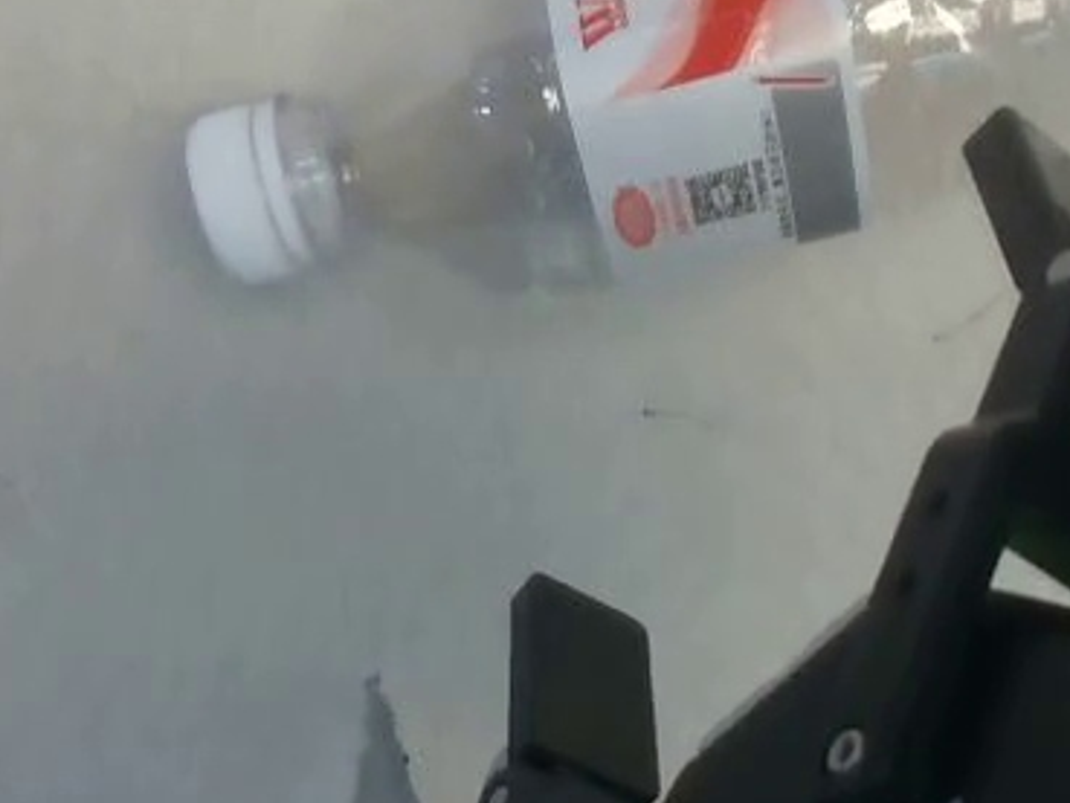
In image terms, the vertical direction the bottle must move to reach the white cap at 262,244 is down.
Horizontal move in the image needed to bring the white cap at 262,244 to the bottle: right.
